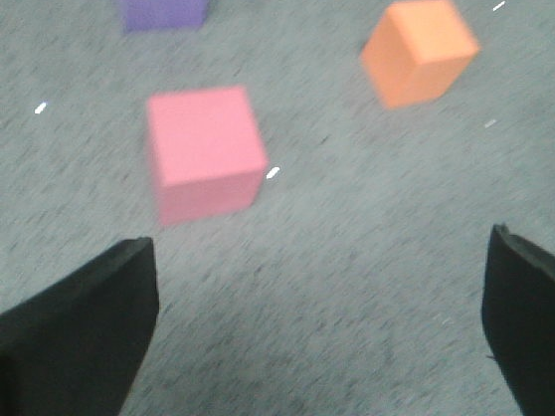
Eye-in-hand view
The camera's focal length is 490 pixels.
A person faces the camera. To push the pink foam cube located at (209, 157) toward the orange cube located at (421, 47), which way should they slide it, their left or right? left
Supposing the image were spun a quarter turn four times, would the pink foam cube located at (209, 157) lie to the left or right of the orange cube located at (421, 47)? left
